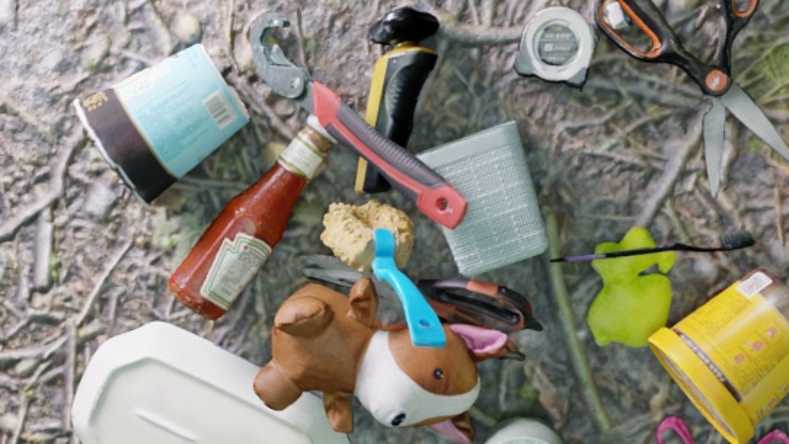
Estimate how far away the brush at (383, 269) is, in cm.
108.4
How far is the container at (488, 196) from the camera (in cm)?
114.0
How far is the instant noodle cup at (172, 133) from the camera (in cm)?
115.2
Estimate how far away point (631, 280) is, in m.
1.150
